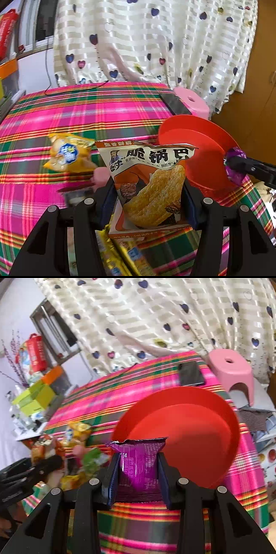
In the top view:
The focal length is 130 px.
[request] Depth estimate for the plaid tablecloth seen at 62,118, please.
Options: 336 mm | 167 mm
[reply] 336 mm
[request] Depth estimate for the spot at pixel 248,73, please.
Options: 1039 mm | 3122 mm | 599 mm | 1801 mm
[reply] 599 mm
[request] which is deeper the spot at pixel 188,55 or the heart-patterned curtain seen at 148,42
Options: the heart-patterned curtain seen at 148,42 | the spot at pixel 188,55
[reply] the spot at pixel 188,55
[request] What distance is the yellow snack packet seen at 69,157 from the camera at?
Options: 585 mm | 337 mm | 112 mm | 194 mm
[reply] 194 mm
[request] Is the spot at pixel 144,92 in front of the spot at pixel 118,164, as seen from the camera?
Options: No | Yes
[reply] No
